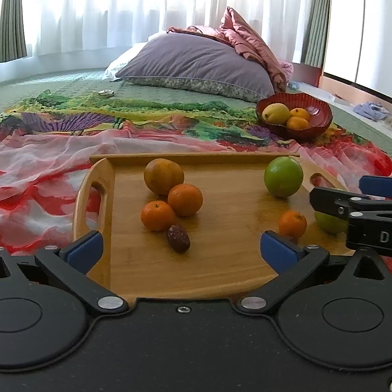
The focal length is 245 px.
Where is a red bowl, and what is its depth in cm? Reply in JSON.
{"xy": [321, 123], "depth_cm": 56.9}
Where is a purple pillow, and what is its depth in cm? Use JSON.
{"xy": [198, 65], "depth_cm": 90.8}
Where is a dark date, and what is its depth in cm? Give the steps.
Position in the image: (178, 238)
Edges: (171, 226), (185, 252)
Span in the image = √((185 - 171)² + (252 - 226)²) = 30 px
Actual span ≈ 3.0 cm
Distance = focal length × actual span / span in the image = 245 × 3.0 / 30 = 24.5 cm
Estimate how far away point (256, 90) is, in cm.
87.9
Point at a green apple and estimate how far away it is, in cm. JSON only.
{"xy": [283, 177], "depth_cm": 30.7}
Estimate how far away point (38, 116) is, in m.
0.494
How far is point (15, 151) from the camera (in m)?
0.382
